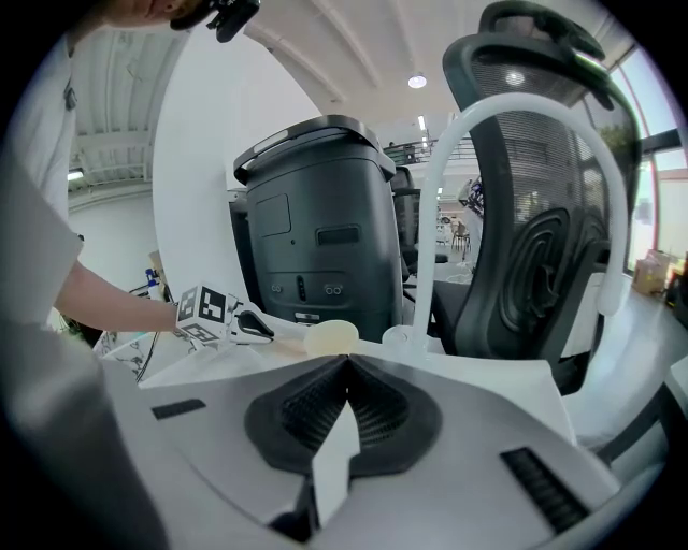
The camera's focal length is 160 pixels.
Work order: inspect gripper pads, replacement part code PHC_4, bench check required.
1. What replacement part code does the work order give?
The replacement part code is PHC_4.
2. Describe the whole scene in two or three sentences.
A gripper with dark, ribbed fingertips points across a white surface toward a pale yellow rounded object, with a curved white tube rising nearby. Behind it are a large dark grey case-like unit and a black mesh-backed chair, while a person on the left reaches out beside a block covered in black-and-white markers. The room is bright, with a white ceiling and large windows on the right.
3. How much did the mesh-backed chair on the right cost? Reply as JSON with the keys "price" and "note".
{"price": null, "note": "The photo doesn't show what the chair cost."}
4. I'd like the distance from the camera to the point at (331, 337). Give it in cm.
roughly 25.1cm
